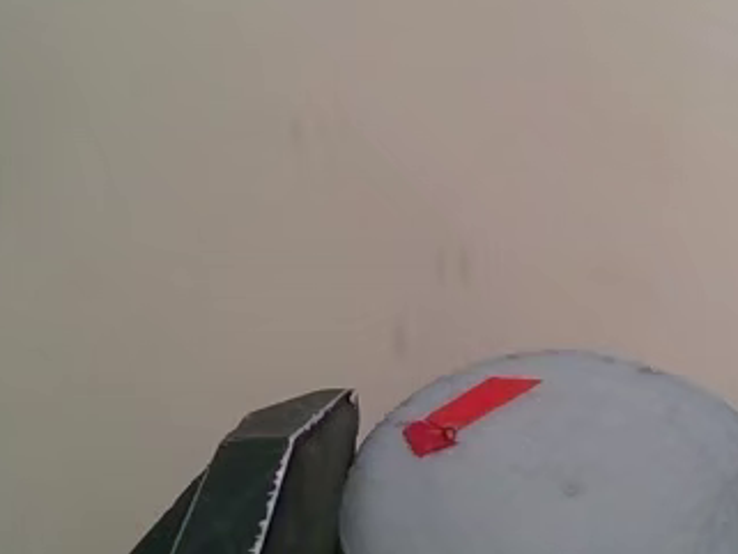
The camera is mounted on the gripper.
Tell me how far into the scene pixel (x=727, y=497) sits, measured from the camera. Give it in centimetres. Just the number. 8.1
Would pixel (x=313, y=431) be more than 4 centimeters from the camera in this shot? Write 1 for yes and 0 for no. 1
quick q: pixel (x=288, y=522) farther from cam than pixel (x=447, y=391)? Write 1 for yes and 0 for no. 0
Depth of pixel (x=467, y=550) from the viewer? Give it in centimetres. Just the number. 7.9
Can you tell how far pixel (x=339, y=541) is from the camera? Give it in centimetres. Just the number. 8.7
